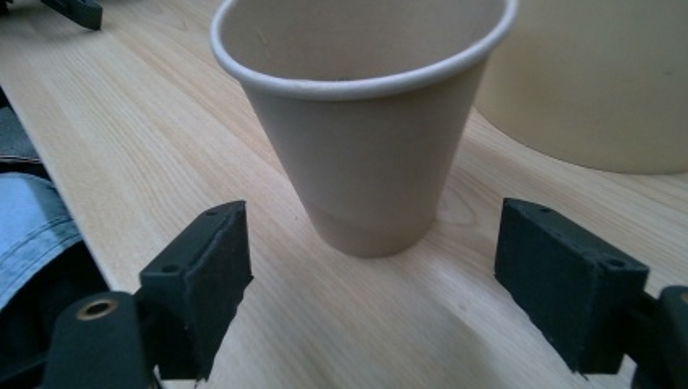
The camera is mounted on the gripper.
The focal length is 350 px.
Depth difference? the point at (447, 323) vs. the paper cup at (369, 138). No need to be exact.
Approximately 0.04 m

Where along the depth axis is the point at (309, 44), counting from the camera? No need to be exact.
Approximately 0.12 m

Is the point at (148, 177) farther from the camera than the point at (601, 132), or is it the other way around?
The point at (148, 177)

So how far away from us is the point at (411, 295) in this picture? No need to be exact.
Approximately 0.12 m

